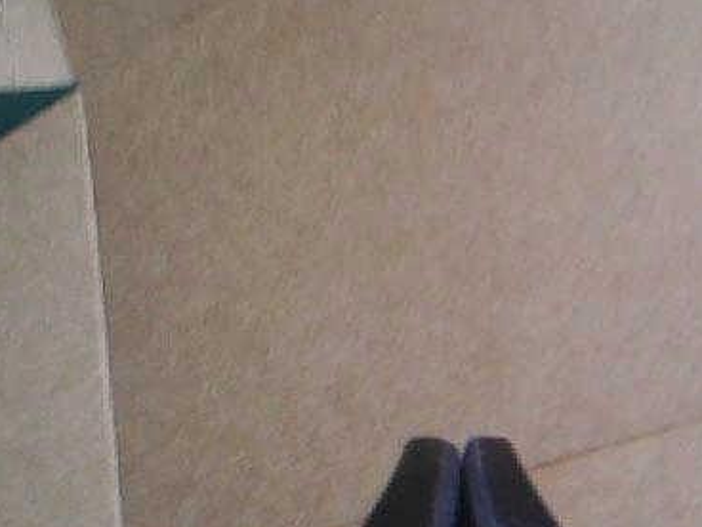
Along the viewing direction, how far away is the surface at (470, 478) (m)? That's 0.104 m.
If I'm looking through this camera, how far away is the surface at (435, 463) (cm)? About 10.8 cm from the camera.
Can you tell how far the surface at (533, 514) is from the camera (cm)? Around 9.7 cm.
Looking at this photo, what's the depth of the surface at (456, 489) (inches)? It's roughly 4.0 in from the lens.
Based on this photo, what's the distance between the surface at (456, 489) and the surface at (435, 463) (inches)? About 0.3 in apart.
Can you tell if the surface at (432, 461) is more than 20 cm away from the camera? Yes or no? no
